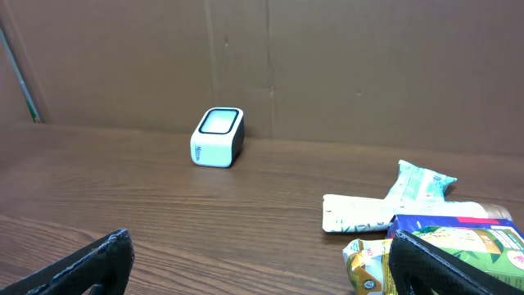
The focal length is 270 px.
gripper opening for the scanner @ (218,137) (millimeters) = 113
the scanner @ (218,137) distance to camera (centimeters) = 52
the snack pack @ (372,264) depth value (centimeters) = 22
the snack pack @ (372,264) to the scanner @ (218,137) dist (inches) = 15
